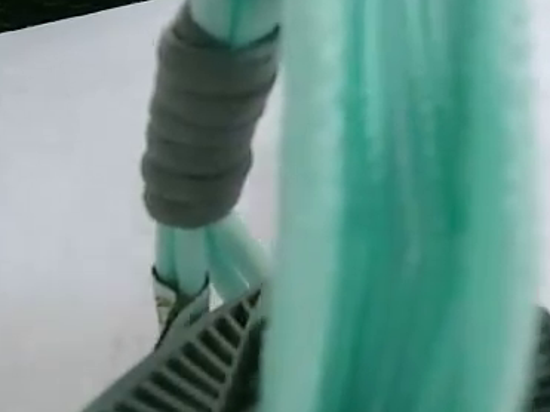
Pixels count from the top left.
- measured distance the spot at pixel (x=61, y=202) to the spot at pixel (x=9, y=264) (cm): 4
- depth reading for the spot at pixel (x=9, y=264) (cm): 31
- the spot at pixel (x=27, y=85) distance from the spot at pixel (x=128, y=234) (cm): 15
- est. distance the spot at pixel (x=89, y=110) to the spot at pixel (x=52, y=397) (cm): 18
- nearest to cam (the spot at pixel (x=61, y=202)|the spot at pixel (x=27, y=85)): spot at pixel (x=61, y=202)
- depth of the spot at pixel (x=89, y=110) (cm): 39
